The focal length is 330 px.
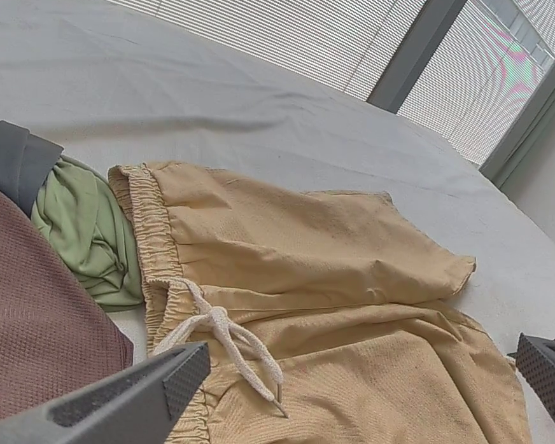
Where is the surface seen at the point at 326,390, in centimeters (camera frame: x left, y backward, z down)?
(-3.7, -26.8, 14.4)

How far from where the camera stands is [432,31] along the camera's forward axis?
1188mm

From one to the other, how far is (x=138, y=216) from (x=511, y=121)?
2.21m

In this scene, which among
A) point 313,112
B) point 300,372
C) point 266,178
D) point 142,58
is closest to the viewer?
point 300,372

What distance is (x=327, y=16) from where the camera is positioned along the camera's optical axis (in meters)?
1.14

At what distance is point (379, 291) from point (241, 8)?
43.69 inches

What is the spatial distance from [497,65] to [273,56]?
123.2 cm

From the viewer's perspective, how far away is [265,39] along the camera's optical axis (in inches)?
45.31

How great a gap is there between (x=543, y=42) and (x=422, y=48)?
3.084ft

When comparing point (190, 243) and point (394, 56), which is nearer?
point (190, 243)

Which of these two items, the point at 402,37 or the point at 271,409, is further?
the point at 402,37

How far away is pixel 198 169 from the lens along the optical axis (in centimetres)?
35.1

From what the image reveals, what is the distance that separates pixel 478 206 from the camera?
2.765ft

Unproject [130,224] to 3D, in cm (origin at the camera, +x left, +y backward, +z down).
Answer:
(12.4, -27.8, 0.4)

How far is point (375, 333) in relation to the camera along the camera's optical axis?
0.33 metres

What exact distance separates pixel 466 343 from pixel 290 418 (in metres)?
0.25

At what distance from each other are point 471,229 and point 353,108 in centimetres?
63.0

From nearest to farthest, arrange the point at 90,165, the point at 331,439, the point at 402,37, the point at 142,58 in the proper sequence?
the point at 331,439, the point at 90,165, the point at 142,58, the point at 402,37

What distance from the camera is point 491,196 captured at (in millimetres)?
1010

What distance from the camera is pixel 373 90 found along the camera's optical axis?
1.44 m

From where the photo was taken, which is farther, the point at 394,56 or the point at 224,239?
the point at 394,56

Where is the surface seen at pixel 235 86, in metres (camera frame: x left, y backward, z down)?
(0.107, -0.733, -0.309)

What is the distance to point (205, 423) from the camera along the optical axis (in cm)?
20.2
